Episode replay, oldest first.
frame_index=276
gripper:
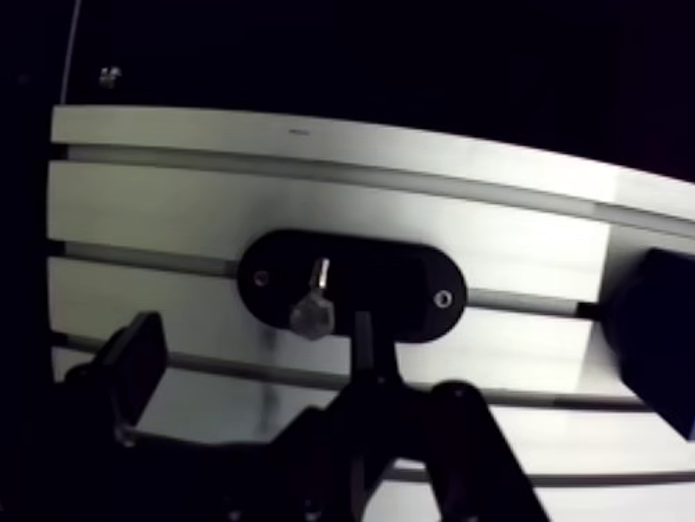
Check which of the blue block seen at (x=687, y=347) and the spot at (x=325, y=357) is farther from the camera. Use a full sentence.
Between the blue block seen at (x=687, y=347) and the spot at (x=325, y=357), the greater distance from the camera belongs to the spot at (x=325, y=357).

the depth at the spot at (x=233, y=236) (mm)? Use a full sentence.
The estimated depth of the spot at (x=233, y=236) from the camera is 244 mm.

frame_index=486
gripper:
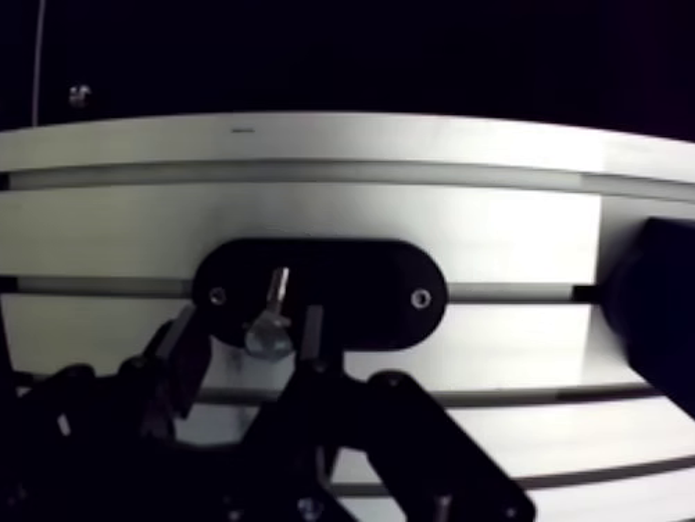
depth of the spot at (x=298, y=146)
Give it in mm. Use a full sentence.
Along the camera's viewing axis, the spot at (x=298, y=146) is 211 mm out.

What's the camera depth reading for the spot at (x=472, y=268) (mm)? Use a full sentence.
The estimated depth of the spot at (x=472, y=268) from the camera is 221 mm.

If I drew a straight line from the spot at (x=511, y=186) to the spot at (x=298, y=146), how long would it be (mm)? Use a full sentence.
Measured point to point, the spot at (x=511, y=186) and the spot at (x=298, y=146) are 90 mm apart.

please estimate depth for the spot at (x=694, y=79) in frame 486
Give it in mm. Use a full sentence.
The photo places the spot at (x=694, y=79) in frame 486 at a depth of 207 mm.

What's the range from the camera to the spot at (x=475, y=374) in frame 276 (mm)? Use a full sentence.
The estimated depth of the spot at (x=475, y=374) in frame 276 from the camera is 253 mm.

